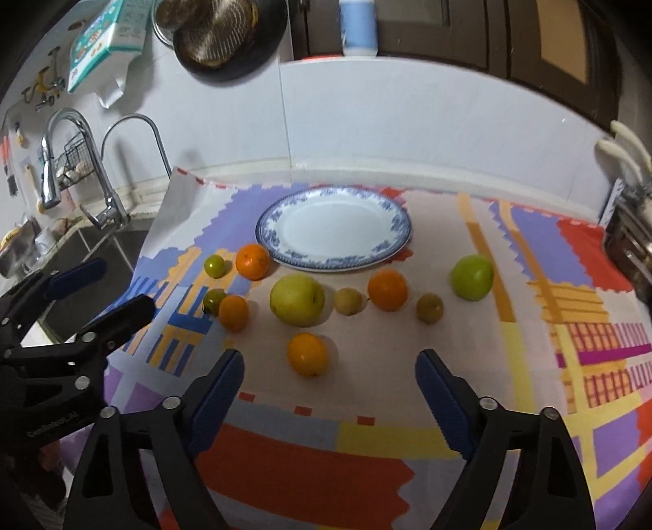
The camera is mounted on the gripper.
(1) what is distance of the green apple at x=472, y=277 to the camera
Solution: Around 22.5 centimetres
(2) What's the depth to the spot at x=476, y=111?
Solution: Around 29.2 centimetres
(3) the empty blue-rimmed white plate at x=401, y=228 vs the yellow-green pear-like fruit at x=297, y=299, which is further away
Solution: The empty blue-rimmed white plate
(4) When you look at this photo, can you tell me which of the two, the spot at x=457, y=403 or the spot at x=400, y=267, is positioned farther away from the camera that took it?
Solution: The spot at x=400, y=267
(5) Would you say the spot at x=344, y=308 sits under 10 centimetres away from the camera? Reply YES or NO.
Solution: NO
